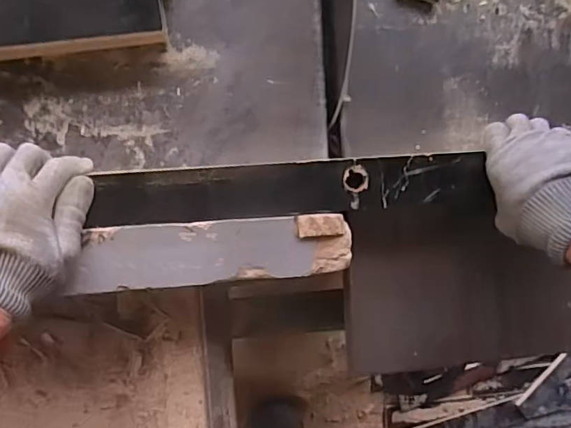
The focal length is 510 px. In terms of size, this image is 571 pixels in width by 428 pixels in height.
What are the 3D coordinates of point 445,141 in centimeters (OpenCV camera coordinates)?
(16.7, -7.6, 55.2)

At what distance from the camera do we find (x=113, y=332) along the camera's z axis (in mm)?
570

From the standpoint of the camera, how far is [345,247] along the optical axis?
1.578ft

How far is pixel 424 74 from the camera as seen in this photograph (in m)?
0.541

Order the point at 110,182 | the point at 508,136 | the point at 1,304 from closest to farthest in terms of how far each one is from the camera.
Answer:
the point at 1,304
the point at 110,182
the point at 508,136

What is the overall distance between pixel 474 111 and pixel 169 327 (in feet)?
1.331

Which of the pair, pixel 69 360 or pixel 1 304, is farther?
pixel 69 360

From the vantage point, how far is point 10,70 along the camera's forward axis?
0.466 m

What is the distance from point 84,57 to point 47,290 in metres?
0.222

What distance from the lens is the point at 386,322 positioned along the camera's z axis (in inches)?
22.13

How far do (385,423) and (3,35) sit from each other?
1.311 m

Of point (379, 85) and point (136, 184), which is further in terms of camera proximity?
point (379, 85)

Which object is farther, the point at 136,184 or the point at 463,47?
the point at 463,47

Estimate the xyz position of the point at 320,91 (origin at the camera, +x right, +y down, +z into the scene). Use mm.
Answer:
(34, -123, 518)

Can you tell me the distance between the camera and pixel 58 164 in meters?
0.412

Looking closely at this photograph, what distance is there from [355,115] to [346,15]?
0.324 feet

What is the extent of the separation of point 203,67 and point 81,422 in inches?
17.07

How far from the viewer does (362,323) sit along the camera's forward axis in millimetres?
559

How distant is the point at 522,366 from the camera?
1.433 metres

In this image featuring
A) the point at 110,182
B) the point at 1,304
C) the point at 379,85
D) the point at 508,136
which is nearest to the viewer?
the point at 1,304

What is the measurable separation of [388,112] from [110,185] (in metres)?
0.289

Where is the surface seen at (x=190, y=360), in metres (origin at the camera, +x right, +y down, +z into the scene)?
(-0.108, 0.165, 0.572)

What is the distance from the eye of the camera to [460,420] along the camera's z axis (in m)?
1.428
